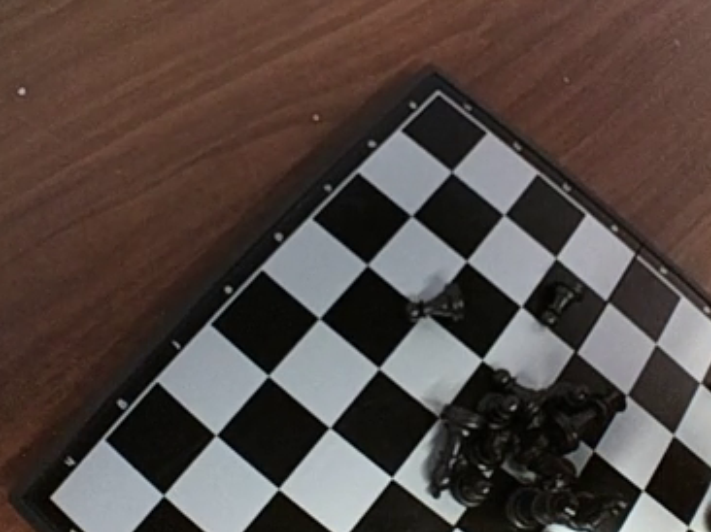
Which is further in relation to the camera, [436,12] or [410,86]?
[436,12]

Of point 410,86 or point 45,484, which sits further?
point 410,86

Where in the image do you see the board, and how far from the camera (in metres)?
(276,338), 0.262 metres

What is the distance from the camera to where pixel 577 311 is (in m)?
0.29

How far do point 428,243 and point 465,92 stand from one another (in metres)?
0.09

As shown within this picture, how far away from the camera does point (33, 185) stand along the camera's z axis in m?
0.28

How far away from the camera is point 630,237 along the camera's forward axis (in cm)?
30.6

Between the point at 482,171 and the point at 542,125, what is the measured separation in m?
0.06

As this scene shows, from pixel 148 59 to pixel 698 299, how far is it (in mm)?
308

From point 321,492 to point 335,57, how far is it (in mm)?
217

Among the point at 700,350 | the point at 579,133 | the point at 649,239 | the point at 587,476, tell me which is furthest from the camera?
the point at 579,133

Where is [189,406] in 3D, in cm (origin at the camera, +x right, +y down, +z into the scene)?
(-6.5, 5.5, 24.7)

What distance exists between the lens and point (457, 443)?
0.811 ft

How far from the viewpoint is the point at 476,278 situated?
0.28 m

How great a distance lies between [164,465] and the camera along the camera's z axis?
9.38 inches

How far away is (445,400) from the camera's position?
263 millimetres

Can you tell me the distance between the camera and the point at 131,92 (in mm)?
309

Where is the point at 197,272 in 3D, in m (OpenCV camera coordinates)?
(-0.070, 0.003, 0.283)
